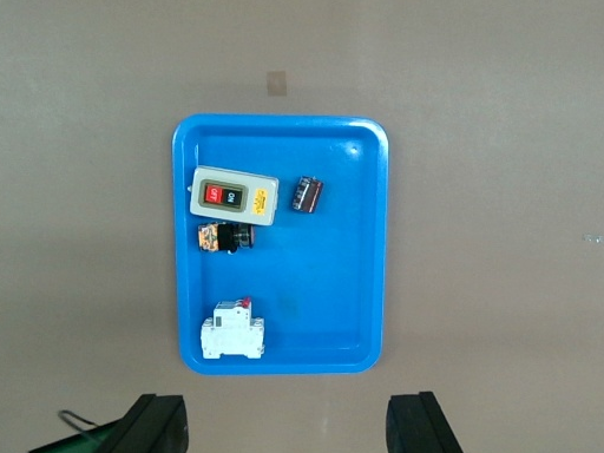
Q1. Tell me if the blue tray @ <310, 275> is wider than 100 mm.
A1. Yes.

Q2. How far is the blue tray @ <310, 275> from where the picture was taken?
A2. 616 mm.

